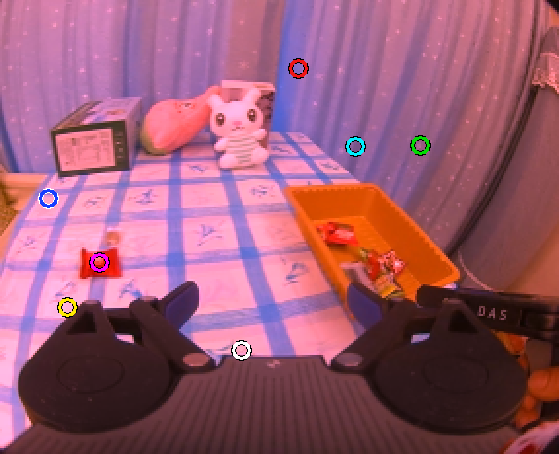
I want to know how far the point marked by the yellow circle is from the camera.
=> The z-distance from the camera to the point marked by the yellow circle is 10.4 in.
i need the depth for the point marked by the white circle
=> The image puts the point marked by the white circle at a depth of 11.1 in.
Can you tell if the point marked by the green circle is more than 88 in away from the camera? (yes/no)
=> no
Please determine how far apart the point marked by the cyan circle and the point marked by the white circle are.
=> The distance from the point marked by the cyan circle to the point marked by the white circle is 33.5 in.
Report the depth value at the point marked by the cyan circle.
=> The camera's distance to the point marked by the cyan circle comes out to 36.4 in.
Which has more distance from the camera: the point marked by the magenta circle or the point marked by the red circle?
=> Seen from the camera, of the point marked by the red circle and the point marked by the magenta circle the further one is the point marked by the red circle.
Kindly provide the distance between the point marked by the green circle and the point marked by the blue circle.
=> From the point marked by the green circle to the point marked by the blue circle it is 50.4 in.
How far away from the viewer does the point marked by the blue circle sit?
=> From the viewpoint of this photo, the point marked by the blue circle is 16.4 in away.
